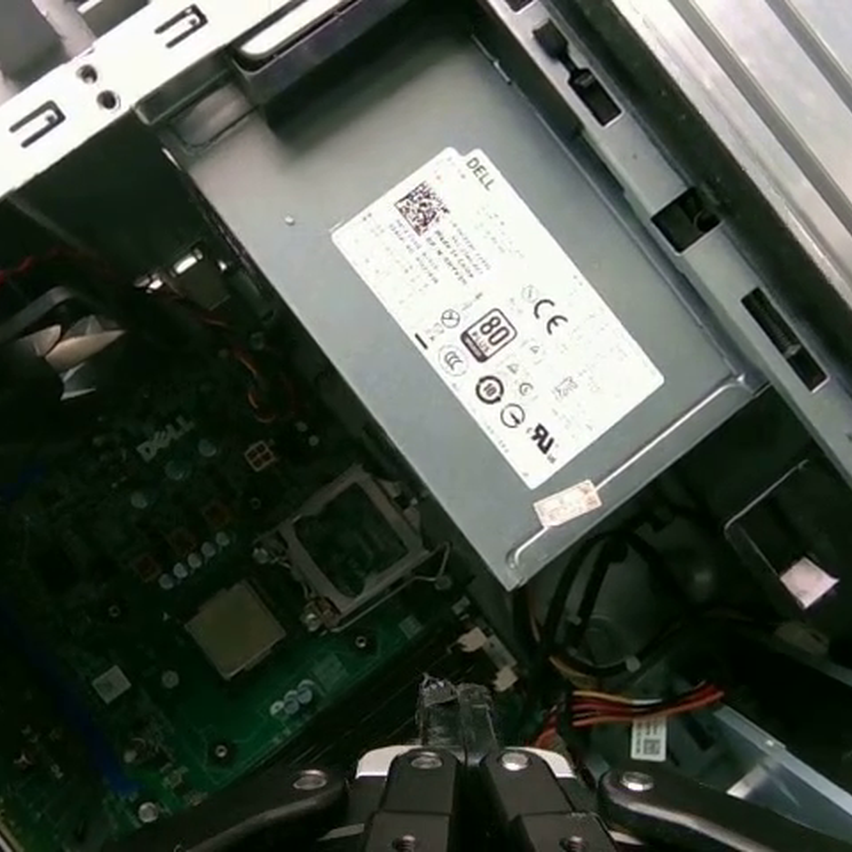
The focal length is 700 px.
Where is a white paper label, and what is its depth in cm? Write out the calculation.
Pixel: (460, 261)
Edges: (400, 185), (598, 436)
Size in the image = √((598 − 400)² + (436 − 185)²) = 320 px
Physical size ≈ 7.7 cm
Distance from the camera = focal length × physical size / size in the image = 700 × 7.7 / 320 = 16.8 cm
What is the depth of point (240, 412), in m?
0.305
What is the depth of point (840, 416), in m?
0.163
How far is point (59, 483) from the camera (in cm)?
30.1
